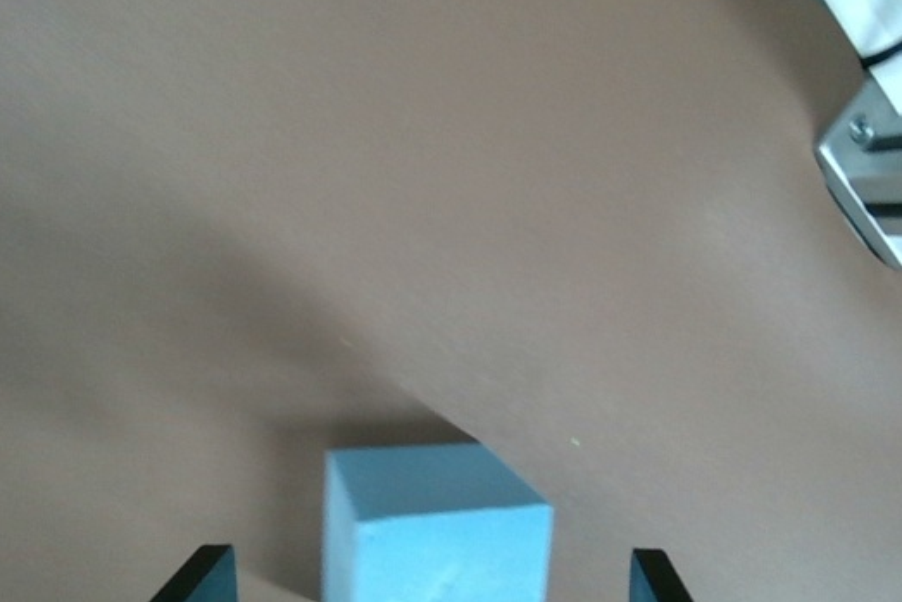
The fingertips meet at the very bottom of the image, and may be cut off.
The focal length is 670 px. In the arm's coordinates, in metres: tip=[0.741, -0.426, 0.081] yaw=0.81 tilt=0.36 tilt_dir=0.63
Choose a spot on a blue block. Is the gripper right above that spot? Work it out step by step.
Blue block: pixel (437, 533)
Going straight down, the gripper lands at: (405, 540)
Error right in the image ~ 0.010 m
Error up in the image ~ 0.000 m
Image right, in the arm's axes = (cos(yaw), sin(yaw)) = (cos(0.81), sin(0.81)) = (0.689, 0.724)
Image up, in the arm's axes = (-sin(yaw), cos(yaw)) = (-0.724, 0.689)
Move = error right * image right + error up * image up = 0.010 * (0.689, 0.724) + 0.000 * (-0.724, 0.689) = (0.007, 0.007) m
Target = tip + move = (0.741, -0.426) + (0.007, 0.007) = (0.748, -0.419) m
Distance to move = sqrt(0.007**2 + 0.007**2) = 0.010 m
Lined up (within 0.02 m)? 0.010 < 0.02, so yes
